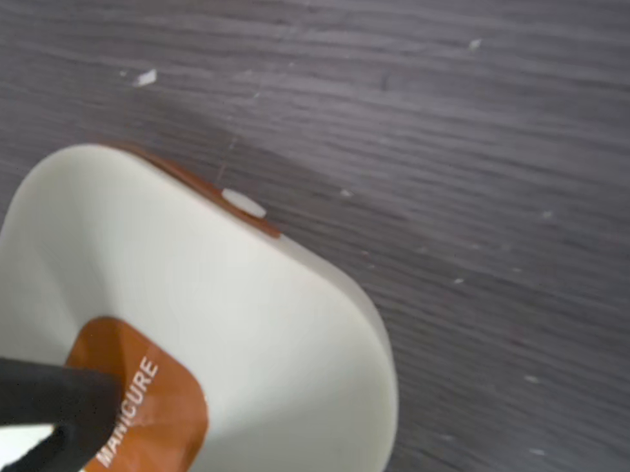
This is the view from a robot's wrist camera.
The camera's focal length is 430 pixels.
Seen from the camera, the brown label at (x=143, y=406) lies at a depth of 9.1 cm.
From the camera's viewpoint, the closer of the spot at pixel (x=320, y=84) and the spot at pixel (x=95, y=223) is the spot at pixel (x=95, y=223).
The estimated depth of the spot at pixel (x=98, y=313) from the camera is 9.3 cm.
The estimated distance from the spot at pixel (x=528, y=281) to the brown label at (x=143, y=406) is 8.9 cm.
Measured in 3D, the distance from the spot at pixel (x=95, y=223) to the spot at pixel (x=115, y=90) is 4.8 cm.
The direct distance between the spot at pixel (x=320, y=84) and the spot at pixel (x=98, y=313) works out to 7.5 cm.
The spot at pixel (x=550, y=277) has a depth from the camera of 10.6 cm.
